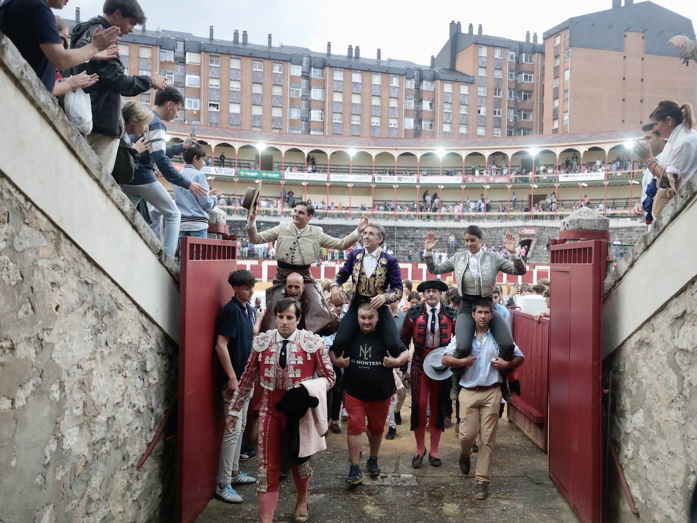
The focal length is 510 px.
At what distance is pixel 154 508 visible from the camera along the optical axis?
11.0 feet

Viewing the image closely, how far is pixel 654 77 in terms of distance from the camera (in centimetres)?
4444

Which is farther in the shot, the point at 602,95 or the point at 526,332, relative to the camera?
the point at 602,95

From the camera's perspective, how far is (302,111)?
46.2 m

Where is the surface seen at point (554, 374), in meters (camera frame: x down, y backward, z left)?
(0.97, -4.35, -1.76)

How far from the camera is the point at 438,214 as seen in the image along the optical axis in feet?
118

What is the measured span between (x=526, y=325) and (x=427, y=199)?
33.9 meters

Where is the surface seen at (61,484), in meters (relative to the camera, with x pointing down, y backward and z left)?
(1.04, -2.37, 1.33)

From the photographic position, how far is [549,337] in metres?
4.61

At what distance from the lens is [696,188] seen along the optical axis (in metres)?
2.56

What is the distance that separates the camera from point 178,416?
3.51 meters

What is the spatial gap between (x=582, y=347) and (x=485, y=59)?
5205cm

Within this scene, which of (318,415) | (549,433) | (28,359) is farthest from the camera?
(549,433)

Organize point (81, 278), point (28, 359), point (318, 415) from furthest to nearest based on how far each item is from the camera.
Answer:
point (318, 415) > point (81, 278) > point (28, 359)

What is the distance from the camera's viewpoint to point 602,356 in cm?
365

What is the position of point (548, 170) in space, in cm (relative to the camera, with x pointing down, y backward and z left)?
(-665, -3695, -1454)

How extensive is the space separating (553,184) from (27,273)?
37937 mm

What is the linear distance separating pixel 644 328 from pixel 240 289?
2.83 metres

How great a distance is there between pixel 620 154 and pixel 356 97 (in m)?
22.8

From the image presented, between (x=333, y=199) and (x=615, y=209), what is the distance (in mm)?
20222

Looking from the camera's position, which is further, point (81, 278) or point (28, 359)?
point (81, 278)

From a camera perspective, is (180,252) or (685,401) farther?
(180,252)

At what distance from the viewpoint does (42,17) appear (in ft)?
8.10
